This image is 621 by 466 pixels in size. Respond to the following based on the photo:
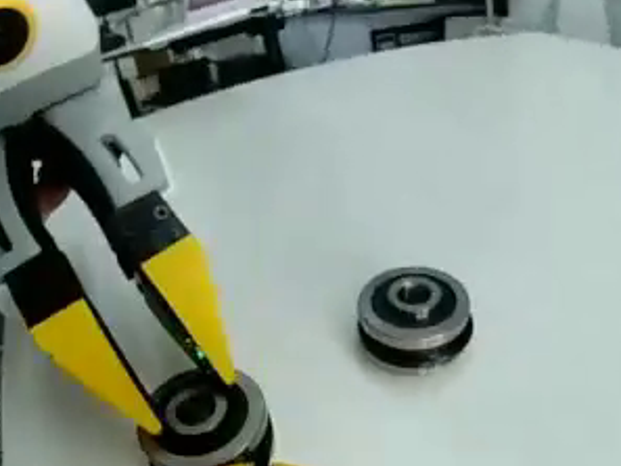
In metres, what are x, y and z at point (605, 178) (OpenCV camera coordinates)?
(0.194, -0.036, 0.241)

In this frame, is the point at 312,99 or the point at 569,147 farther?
the point at 312,99

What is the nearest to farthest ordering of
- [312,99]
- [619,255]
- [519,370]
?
1. [519,370]
2. [619,255]
3. [312,99]

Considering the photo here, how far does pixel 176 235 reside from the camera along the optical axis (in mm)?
139

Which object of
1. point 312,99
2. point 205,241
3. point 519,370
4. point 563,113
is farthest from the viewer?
point 312,99

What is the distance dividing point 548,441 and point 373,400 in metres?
0.062

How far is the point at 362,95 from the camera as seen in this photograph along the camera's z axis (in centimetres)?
48.4

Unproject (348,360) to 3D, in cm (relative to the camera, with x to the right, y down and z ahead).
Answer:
(1.5, 4.7, 15.9)

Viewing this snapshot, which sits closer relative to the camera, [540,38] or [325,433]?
[325,433]

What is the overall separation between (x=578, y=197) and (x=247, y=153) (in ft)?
0.872

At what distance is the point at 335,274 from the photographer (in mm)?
206

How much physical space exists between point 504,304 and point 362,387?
2.76 inches

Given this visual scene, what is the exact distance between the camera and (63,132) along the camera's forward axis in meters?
0.136

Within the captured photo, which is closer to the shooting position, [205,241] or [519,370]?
[519,370]

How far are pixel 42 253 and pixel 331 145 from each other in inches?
10.60

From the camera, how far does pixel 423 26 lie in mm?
2102

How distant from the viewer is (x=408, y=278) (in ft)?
0.534

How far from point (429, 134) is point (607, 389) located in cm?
25.9

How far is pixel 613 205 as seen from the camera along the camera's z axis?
21.3 centimetres

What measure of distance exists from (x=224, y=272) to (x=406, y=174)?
139 millimetres

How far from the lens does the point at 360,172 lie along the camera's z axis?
301mm

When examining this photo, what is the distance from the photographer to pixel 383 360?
5.94 inches

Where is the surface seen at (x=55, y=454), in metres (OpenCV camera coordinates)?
(-0.095, 0.085, 0.133)
